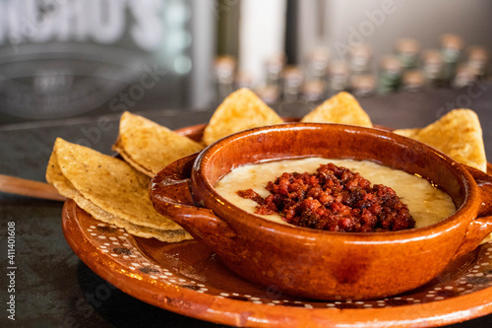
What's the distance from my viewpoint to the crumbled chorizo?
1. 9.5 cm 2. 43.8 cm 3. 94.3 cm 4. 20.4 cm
2. 43.8 cm
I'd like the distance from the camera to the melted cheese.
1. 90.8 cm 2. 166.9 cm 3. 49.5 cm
3. 49.5 cm
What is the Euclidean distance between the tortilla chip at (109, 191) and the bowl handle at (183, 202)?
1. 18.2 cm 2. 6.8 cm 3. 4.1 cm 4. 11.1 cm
2. 6.8 cm
